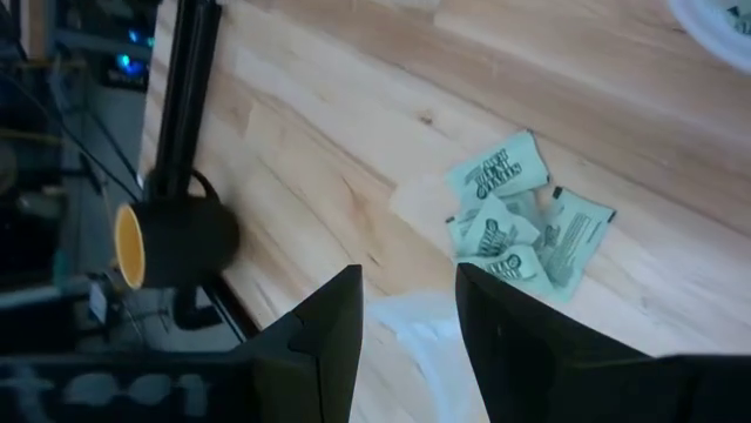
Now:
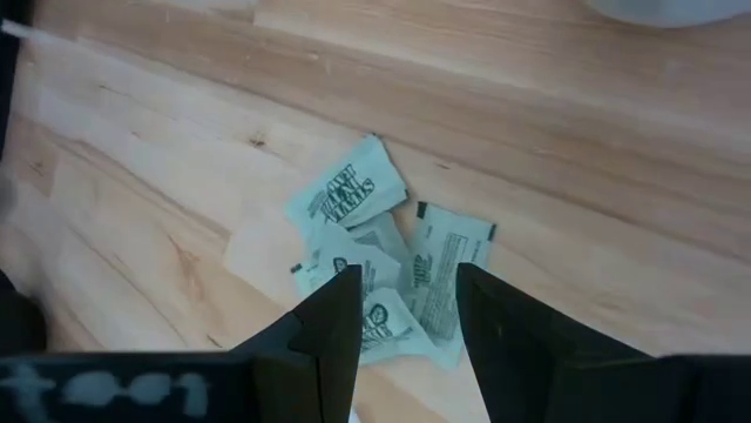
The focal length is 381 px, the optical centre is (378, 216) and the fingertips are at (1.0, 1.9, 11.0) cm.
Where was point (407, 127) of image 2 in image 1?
[557, 128]
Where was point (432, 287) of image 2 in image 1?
[556, 249]
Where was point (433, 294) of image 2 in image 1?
[557, 253]
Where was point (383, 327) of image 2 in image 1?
[516, 270]
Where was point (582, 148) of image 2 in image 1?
[701, 167]
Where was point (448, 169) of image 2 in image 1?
[585, 166]
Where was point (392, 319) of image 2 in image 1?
[524, 266]
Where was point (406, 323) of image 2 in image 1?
[534, 270]
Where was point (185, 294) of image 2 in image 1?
[355, 224]
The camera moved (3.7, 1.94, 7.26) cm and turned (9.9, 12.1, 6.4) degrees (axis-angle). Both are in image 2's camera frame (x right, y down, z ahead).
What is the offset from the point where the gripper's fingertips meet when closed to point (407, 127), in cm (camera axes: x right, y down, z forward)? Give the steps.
Match in image 1: (557, 128)
Lens distortion: small
Without the rotation = (557, 128) rotated by (-9.9, -12.1, -6.4) degrees = (457, 186)
Parallax in y = 186 - 127 = 59 px
Pixels from centre = 186 - 216 = -30 px
Depth = (focal length * move down - pixels from centre * move ahead) / parallax = (381 * 1.94 - (-30) * 7.26) / 59 = (739.14 - (-217.8)) / 59 = 956.94 / 59 = 16.2 cm
Right of the camera = (x - centre x) * depth / focal length = (407 - 378) * 16.2 / 381 = 1.2 cm
Down from the camera = (y - centre y) * depth / focal length = (127 - 216) * 16.2 / 381 = -3.8 cm
From the fingertips = (right, down, depth) - fingertips = (1.2, -3.8, 16.2) - (1.0, 1.9, 11.0) = (0.2, -5.7, 5.2) cm
Between the fingers? no
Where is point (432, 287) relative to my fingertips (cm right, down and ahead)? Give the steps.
Match in image 1: (556, 249)
Lens distortion: small
Without the rotation = (556, 249) rotated by (-9.9, -12.1, -6.4) degrees = (475, 297)
Parallax in x = 475 - 432 = 43 px
Pixels from centre = 475 - 378 = 97 px
Depth = (focal length * move right - pixels from centre * move ahead) / parallax = (381 * 3.7 - 97 * 7.26) / 43 = (1409.7 - 704.22) / 43 = 705.48 / 43 = 16.4 cm
Right of the camera = (x - centre x) * depth / focal length = (432 - 378) * 16.4 / 381 = 2.3 cm
Down from the camera = (y - centre y) * depth / focal length = (287 - 216) * 16.4 / 381 = 3.1 cm
From the fingertips = (right, down, depth) - fingertips = (2.3, 3.1, 16.4) - (1.0, 1.9, 11.0) = (1.3, 1.2, 5.4) cm
Between the fingers? no
